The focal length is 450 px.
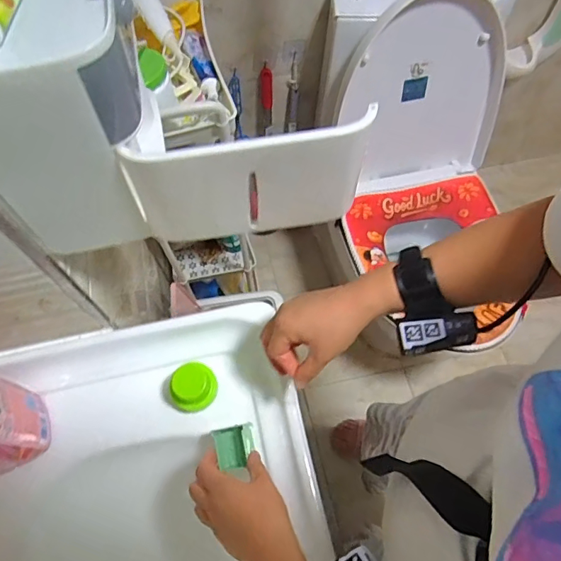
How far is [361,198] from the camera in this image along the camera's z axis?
108.8cm

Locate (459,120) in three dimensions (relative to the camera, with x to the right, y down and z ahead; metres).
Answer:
(0.410, -0.370, 1.065)

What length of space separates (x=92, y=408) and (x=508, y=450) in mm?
487

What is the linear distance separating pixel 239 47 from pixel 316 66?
8.32 inches

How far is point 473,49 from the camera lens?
0.924m

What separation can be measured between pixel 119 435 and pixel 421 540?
385 mm

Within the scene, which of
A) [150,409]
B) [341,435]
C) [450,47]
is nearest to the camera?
[150,409]

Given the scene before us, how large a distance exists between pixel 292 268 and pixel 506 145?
856 millimetres

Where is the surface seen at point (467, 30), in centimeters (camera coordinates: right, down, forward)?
(35.7, -48.0, 87.8)

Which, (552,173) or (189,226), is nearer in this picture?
(189,226)

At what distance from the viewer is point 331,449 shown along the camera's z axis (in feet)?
4.145

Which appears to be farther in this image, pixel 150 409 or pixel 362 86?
pixel 362 86

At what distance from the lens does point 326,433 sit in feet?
4.174

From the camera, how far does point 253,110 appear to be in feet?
3.753

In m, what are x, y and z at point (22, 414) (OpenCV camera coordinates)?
(-0.299, 0.155, 0.506)

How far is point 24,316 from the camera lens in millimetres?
491

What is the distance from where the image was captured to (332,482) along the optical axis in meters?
1.241

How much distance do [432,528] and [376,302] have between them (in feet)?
0.621

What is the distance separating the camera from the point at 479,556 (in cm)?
33.6

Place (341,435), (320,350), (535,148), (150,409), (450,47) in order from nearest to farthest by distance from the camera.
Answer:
(320,350)
(150,409)
(450,47)
(341,435)
(535,148)

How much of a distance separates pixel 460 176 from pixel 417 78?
0.940 ft

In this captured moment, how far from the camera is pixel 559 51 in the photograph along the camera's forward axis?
118.8 cm
